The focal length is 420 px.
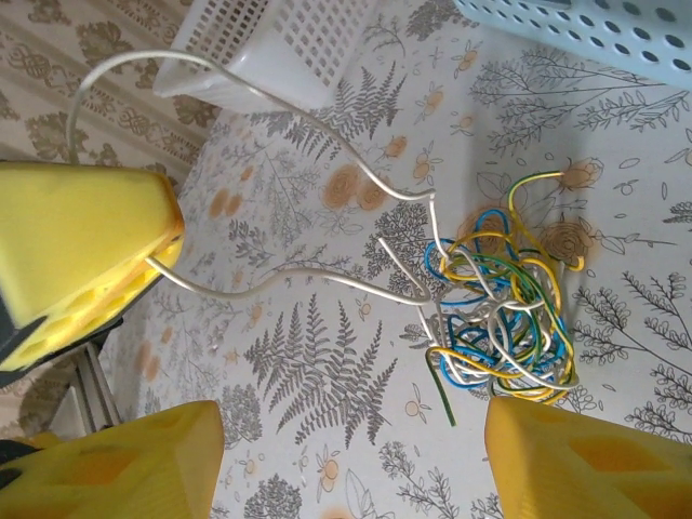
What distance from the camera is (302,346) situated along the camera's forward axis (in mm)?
310

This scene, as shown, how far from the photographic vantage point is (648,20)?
0.542 ft

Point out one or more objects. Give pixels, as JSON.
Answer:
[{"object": "knot", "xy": [500, 325]}]

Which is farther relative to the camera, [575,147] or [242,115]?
[242,115]

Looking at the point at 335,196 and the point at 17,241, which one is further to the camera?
the point at 335,196

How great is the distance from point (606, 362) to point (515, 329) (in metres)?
0.038

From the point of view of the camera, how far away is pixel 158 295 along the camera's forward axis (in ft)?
1.728

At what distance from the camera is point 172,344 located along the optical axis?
0.454 m

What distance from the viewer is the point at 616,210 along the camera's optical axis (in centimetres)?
19.5

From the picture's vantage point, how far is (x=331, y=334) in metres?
0.294

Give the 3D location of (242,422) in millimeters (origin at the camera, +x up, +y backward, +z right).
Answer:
(-126, -325, -82)

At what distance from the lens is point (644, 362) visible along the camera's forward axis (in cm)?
16.7

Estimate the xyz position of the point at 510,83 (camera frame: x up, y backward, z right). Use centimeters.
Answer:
(11.1, -26.5, 10.2)

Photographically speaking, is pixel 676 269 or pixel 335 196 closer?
pixel 676 269

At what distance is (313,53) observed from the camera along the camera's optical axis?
0.367 m

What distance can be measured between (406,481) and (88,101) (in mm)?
631

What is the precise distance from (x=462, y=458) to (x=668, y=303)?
113 mm

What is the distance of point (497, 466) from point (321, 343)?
215 mm
